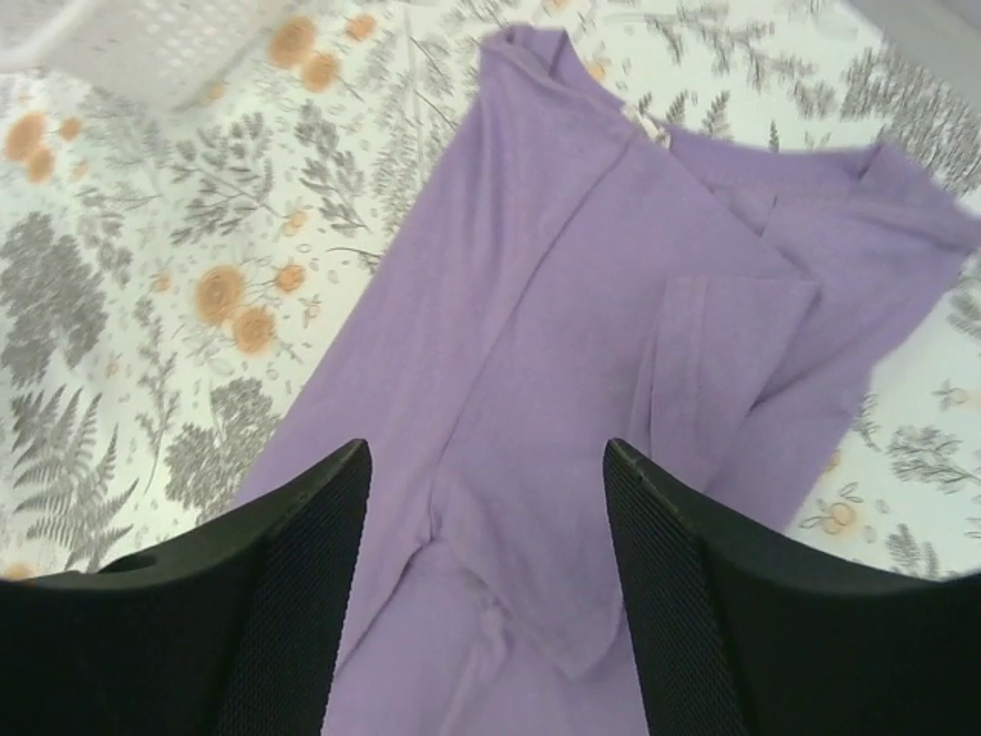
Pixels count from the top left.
How far must you still advance to be level with the basket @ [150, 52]? Answer: 312 mm.
How far forward of the tool tip is the lavender t-shirt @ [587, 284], along the tool axis? Answer: 146 mm.
